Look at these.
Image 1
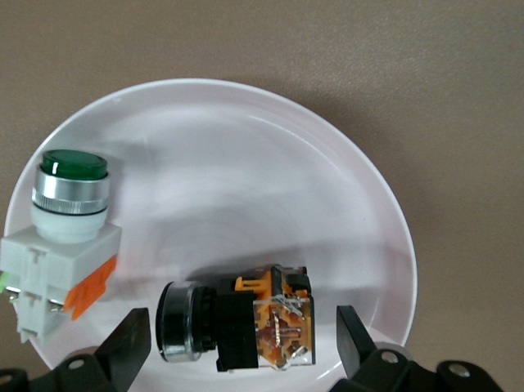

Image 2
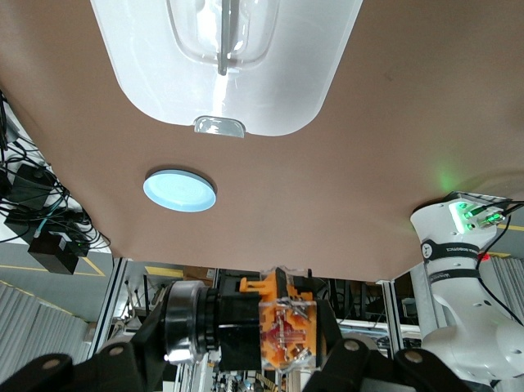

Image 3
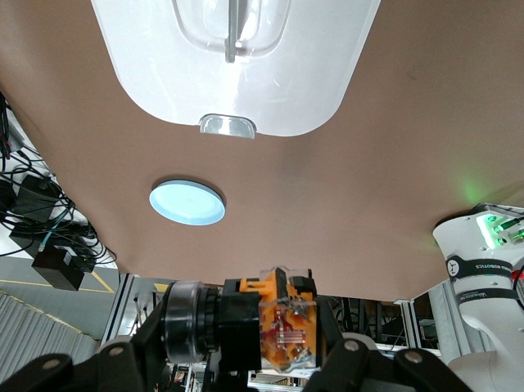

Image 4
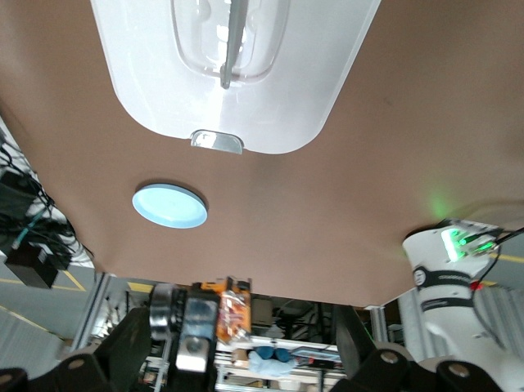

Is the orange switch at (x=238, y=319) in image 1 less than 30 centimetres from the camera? Yes.
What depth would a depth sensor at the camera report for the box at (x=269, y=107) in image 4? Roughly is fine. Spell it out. Thirty-four centimetres.
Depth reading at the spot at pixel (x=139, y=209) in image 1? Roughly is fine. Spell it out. Fifteen centimetres.
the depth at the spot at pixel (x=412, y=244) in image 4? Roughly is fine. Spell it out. Eighty-three centimetres.
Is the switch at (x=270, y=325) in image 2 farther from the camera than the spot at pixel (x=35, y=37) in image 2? No.
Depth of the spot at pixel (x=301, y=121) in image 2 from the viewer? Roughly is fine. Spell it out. Thirty-nine centimetres.
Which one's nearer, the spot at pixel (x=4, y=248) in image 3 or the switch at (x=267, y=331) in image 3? The switch at (x=267, y=331) in image 3.
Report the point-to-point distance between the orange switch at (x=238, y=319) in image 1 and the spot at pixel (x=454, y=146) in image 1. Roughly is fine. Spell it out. Twelve centimetres.
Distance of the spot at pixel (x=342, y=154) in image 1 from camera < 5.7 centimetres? No.
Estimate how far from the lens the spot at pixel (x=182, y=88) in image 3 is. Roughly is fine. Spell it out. Thirty-three centimetres.
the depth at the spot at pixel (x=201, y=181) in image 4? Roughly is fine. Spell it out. Seventy-two centimetres.
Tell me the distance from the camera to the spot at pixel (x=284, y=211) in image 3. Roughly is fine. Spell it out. Eighty-one centimetres.
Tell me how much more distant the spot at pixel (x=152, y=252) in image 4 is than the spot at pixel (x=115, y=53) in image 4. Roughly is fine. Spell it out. Seventy-six centimetres.
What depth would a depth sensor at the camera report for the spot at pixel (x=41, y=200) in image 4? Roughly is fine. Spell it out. Eighty-four centimetres.
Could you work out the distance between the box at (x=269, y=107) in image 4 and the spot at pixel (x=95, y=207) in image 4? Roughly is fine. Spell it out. Seventy centimetres.
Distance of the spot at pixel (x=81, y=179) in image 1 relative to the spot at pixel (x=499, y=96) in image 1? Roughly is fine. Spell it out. Seventeen centimetres.
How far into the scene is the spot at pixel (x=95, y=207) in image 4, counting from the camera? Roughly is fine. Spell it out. Eighty-five centimetres.
